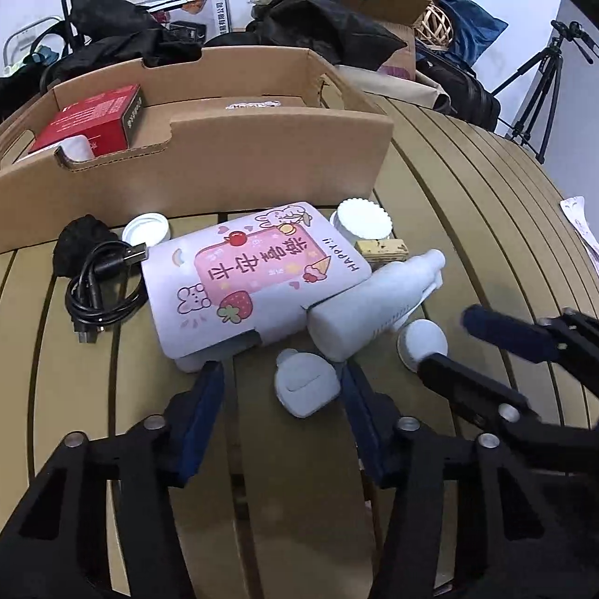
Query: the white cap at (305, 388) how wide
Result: 2.7 cm
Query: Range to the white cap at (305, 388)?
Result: 12.0 cm
